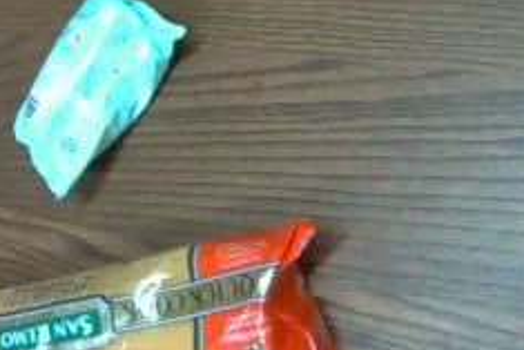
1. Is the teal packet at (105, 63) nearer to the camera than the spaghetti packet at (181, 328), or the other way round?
Weighing the spaghetti packet at (181, 328) against the teal packet at (105, 63) for camera distance, the nearer is the spaghetti packet.
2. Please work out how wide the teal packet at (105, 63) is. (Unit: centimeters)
The width of the teal packet at (105, 63) is 7.0 centimeters.
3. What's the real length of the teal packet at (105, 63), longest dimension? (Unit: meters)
Taking its longest dimension, the teal packet at (105, 63) measures about 0.122 meters.
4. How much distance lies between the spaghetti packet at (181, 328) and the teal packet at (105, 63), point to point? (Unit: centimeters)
The straight-line distance between the spaghetti packet at (181, 328) and the teal packet at (105, 63) is 17.0 centimeters.
